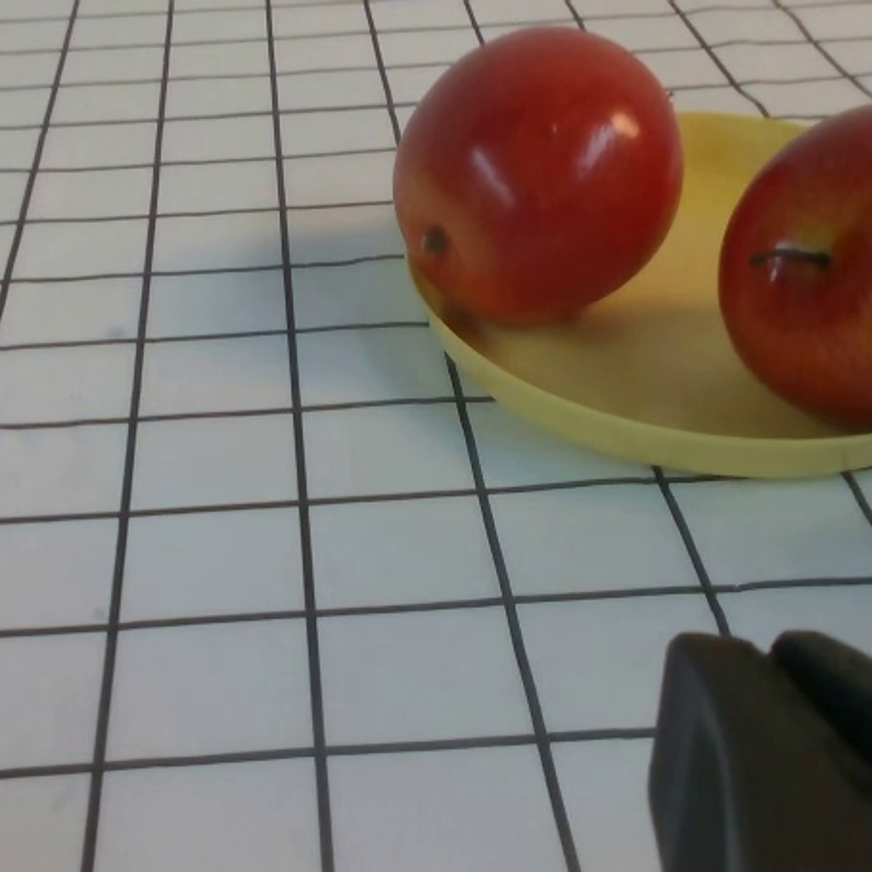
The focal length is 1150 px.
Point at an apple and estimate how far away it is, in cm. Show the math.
Pixel: (539, 169)
Edge pixels: (441, 78), (636, 273)
Apparent size = √((636 - 441)² + (273 - 78)²) = 276 px
True size ≈ 7.9 cm
Distance from the camera = focal length · true size / apparent size = 1150 · 7.9 / 276 = 32.9 cm
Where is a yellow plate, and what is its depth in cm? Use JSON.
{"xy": [621, 374], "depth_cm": 33.9}
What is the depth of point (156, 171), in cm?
45.3
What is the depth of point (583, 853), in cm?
23.1
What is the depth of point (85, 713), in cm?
26.2
